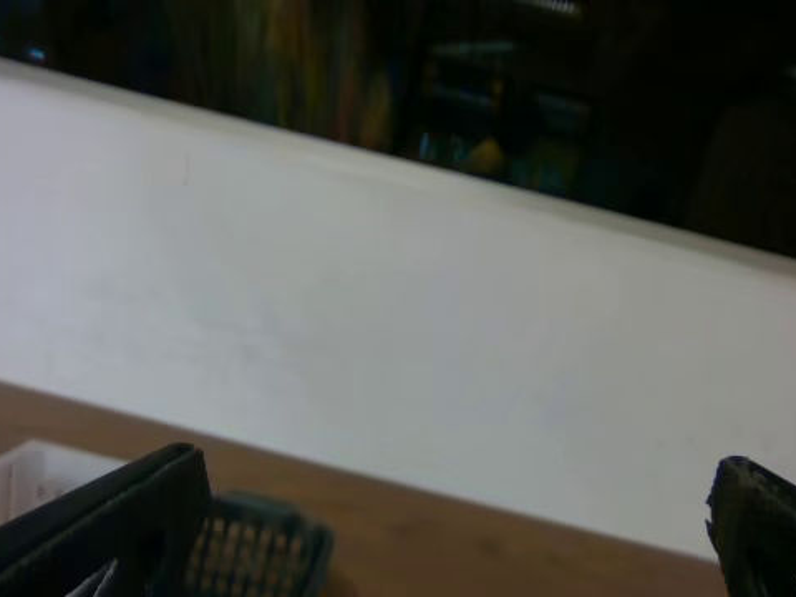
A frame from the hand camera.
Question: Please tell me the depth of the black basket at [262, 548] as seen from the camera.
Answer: Approx. 39.7 centimetres.

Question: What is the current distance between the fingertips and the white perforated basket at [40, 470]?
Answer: Approx. 43.6 centimetres.

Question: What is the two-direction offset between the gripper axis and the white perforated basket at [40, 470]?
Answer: 30.7 centimetres left, then 20.8 centimetres down.

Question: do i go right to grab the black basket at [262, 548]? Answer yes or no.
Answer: No.

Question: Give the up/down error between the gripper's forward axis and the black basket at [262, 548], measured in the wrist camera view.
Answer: 26.4 centimetres down.

